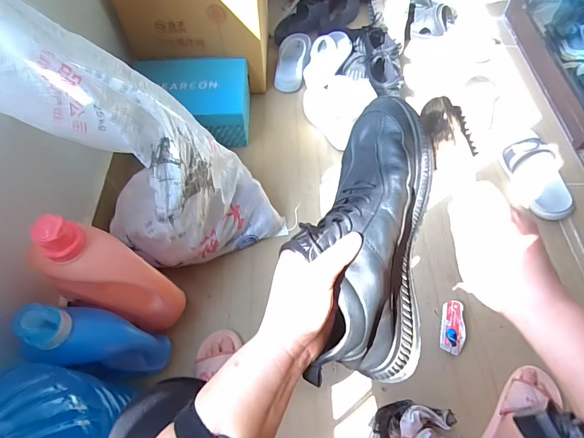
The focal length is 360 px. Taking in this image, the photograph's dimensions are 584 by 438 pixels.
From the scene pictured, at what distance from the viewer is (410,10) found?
1396mm

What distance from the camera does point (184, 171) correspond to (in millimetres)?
653

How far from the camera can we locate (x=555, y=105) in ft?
3.786

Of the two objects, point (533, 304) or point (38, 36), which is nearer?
point (533, 304)

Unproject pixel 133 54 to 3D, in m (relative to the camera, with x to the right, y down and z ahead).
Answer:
(-0.496, -0.515, 1.131)

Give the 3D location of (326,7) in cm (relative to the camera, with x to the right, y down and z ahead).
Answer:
(13.5, -82.4, 141.0)

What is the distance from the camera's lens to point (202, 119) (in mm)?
1000

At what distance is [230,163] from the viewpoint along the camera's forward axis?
36.11 inches

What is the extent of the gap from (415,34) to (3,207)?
4.715 ft

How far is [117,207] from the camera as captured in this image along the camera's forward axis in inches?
32.36

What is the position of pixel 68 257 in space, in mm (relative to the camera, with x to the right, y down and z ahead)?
(-345, 59, 555)

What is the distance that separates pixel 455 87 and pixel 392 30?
0.341m

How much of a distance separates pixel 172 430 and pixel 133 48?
1.154 metres

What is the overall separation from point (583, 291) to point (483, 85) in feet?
2.414

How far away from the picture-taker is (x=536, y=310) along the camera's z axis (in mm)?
268

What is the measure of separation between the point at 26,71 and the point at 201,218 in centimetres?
38.7

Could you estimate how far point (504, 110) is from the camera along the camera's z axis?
1.195 metres

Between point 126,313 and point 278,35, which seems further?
point 278,35

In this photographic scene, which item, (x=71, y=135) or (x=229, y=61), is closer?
(x=71, y=135)

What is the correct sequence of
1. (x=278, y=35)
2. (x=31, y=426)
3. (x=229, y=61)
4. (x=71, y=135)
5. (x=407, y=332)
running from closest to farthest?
(x=407, y=332) < (x=31, y=426) < (x=71, y=135) < (x=229, y=61) < (x=278, y=35)

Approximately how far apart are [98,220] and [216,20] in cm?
63.6

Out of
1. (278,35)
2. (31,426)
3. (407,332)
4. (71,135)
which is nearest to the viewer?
(407,332)

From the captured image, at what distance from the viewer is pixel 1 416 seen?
393 millimetres
